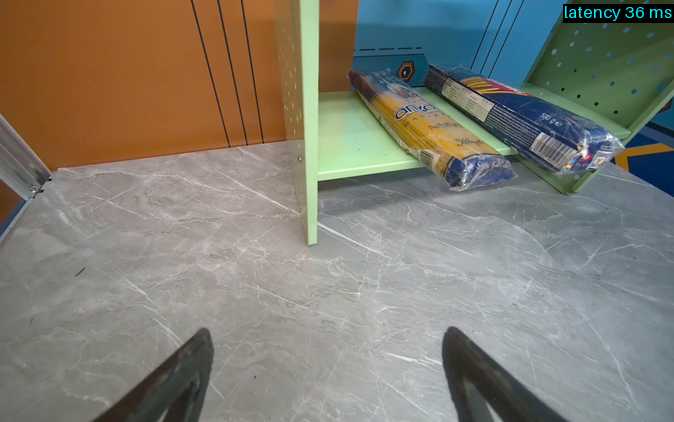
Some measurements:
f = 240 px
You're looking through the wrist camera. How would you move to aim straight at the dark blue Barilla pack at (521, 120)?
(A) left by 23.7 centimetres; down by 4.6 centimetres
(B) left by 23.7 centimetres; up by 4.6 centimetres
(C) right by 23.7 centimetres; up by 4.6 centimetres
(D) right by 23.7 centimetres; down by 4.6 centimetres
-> C
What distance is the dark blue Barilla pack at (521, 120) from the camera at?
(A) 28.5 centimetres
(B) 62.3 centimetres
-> A
